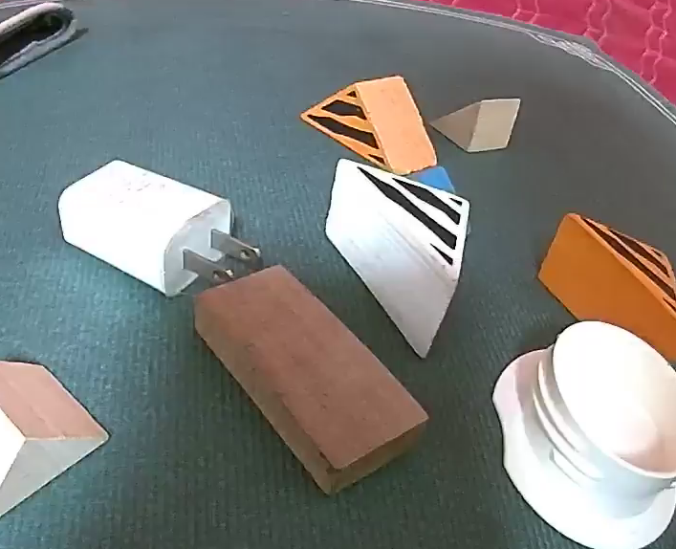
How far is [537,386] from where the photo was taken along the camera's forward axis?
0.14 m

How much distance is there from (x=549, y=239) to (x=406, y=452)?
129 mm

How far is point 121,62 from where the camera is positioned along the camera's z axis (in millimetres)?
298

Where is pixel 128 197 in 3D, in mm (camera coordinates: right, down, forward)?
(-58, -23, 160)

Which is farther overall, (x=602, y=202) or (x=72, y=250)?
(x=602, y=202)

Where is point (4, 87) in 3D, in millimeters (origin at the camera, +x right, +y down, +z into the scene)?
(-164, -107, 264)

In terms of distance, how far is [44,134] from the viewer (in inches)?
8.91

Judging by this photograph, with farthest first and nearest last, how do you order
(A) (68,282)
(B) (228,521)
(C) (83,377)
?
(A) (68,282)
(C) (83,377)
(B) (228,521)

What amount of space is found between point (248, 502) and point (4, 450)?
0.05m

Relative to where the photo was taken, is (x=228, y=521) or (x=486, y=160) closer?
(x=228, y=521)

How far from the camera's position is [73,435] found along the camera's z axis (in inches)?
4.43

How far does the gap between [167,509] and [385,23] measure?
0.41m

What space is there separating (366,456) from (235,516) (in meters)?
0.03

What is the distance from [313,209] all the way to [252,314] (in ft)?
0.24

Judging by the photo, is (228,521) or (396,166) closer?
(228,521)

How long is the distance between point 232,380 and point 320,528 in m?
0.04

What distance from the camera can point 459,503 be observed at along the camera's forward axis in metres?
0.13

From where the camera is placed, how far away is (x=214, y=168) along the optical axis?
21.9 cm

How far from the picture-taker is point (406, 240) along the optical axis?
15.9 cm

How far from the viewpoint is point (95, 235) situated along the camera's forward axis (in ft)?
0.52

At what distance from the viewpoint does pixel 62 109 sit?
247 millimetres

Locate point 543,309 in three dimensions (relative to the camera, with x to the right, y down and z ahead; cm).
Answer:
(7.1, 0.9, 19.3)

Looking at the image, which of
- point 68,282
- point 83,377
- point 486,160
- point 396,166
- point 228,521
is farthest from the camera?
point 486,160
